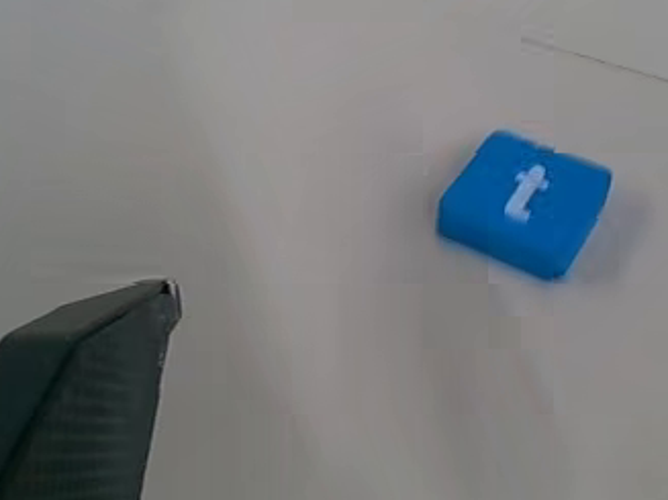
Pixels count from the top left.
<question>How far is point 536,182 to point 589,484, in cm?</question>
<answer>Looks like 7.5 centimeters.</answer>
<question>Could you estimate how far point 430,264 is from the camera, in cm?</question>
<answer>Approximately 19.9 centimeters.</answer>
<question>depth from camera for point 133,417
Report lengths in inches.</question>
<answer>Roughly 3.5 inches.</answer>
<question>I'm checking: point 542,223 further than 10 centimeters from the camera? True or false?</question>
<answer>True</answer>
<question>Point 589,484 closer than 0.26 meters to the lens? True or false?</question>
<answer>True</answer>
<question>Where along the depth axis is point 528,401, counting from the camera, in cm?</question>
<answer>The camera is 17.0 centimeters from point 528,401.</answer>
